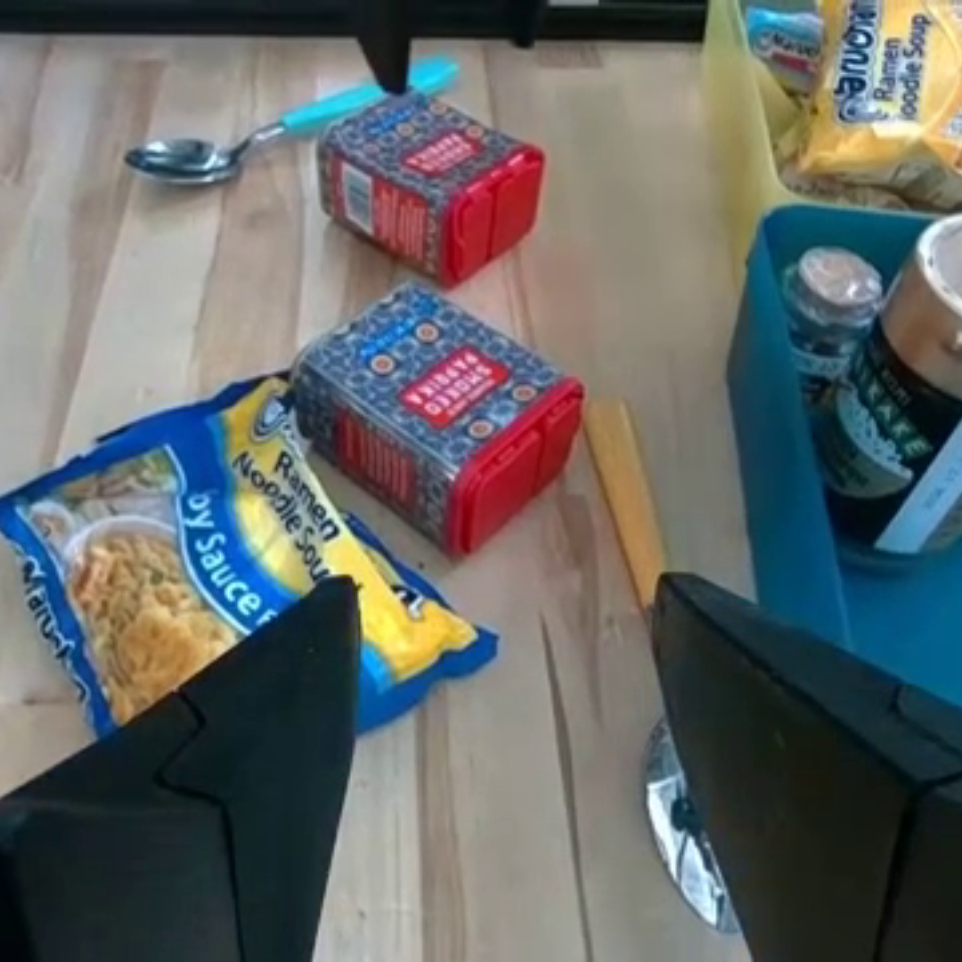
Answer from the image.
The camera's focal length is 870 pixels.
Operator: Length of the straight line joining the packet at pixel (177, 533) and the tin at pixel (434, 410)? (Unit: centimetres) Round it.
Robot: 9 cm.
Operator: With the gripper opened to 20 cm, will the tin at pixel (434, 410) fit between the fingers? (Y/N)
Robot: Y.
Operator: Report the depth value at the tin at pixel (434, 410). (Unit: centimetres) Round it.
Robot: 29 cm.
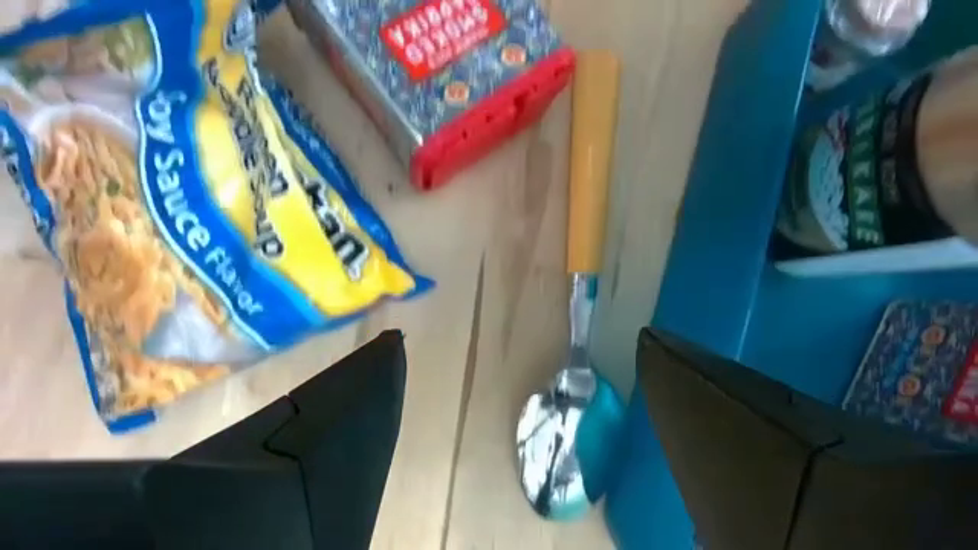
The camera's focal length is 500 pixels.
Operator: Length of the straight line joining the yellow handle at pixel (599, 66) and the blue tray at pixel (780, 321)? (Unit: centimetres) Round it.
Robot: 13 cm.
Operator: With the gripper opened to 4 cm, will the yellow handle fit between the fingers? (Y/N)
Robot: Y.
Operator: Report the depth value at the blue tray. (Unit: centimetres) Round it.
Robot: 21 cm.
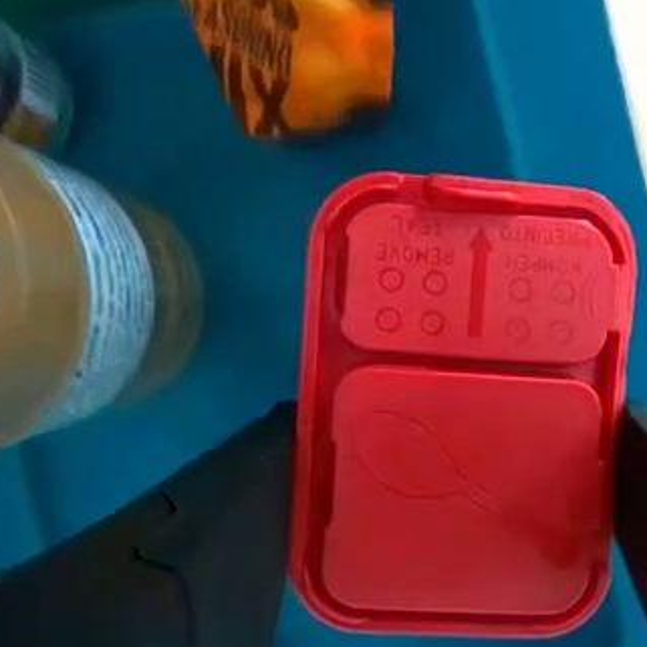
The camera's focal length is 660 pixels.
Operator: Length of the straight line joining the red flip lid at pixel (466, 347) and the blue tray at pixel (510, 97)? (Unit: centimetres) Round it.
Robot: 13 cm.
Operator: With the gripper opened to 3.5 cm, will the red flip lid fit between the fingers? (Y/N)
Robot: N.
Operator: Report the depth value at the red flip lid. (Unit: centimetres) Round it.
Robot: 9 cm.
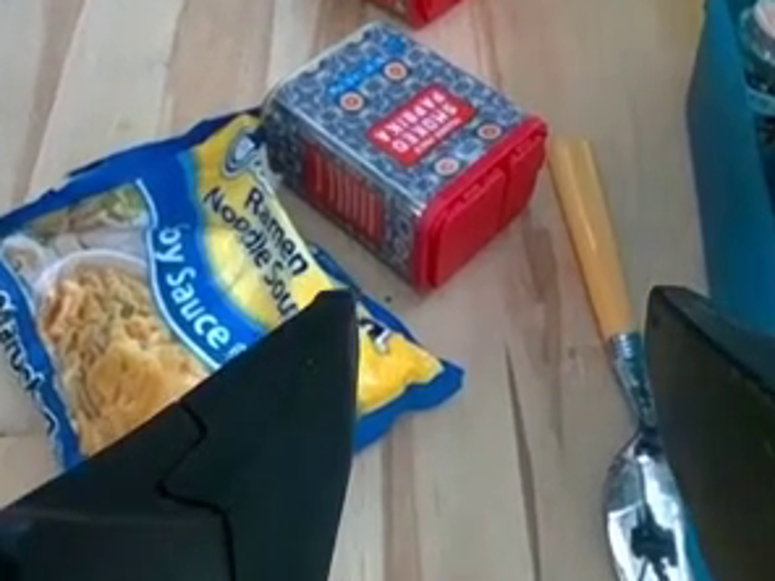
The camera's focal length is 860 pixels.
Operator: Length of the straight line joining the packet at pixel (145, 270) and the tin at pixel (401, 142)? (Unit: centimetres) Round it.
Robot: 9 cm.
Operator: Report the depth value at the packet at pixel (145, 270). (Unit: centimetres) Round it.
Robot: 27 cm.
